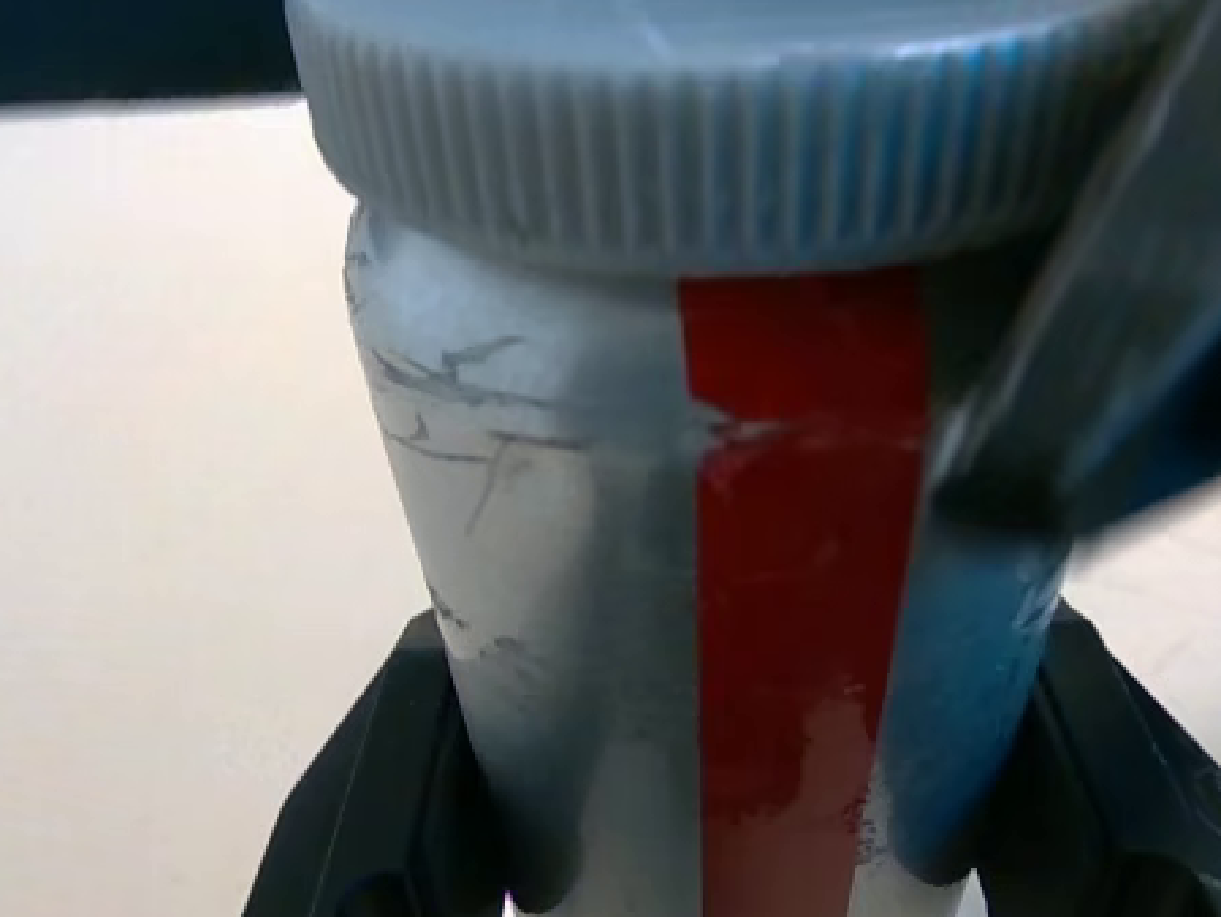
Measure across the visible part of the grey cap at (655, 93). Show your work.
True size ≈ 4.3 cm
Endpoints: (307, 93), (1127, 93)
Size in the image = 1127 - 307 = 820 px
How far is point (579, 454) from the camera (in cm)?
6.1
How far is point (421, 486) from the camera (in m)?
0.071
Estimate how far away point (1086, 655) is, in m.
0.097
